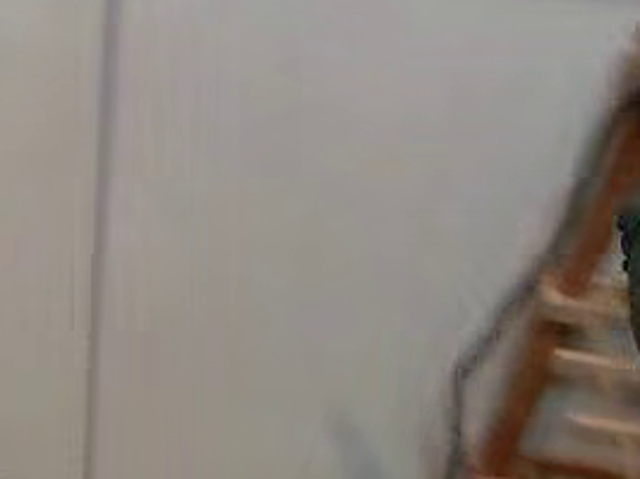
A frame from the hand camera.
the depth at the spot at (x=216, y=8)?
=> About 55.6 centimetres.
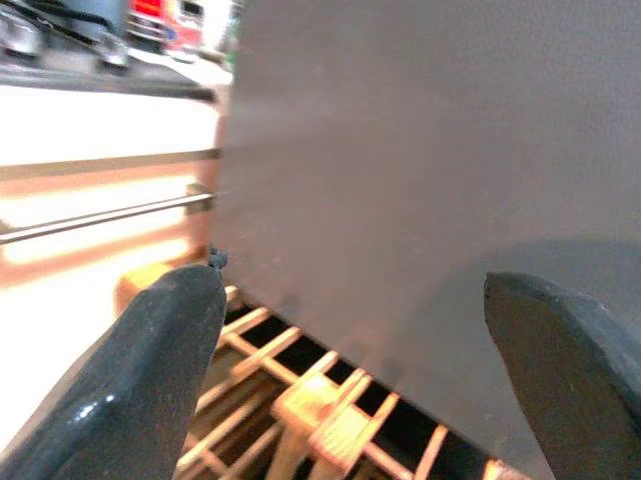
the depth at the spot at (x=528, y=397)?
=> About 8.3 centimetres.
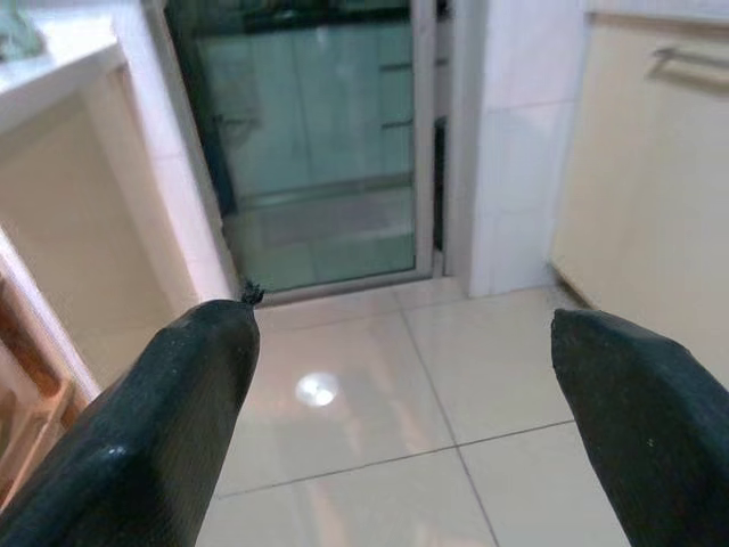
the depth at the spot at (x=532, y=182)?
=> About 116.1 centimetres.
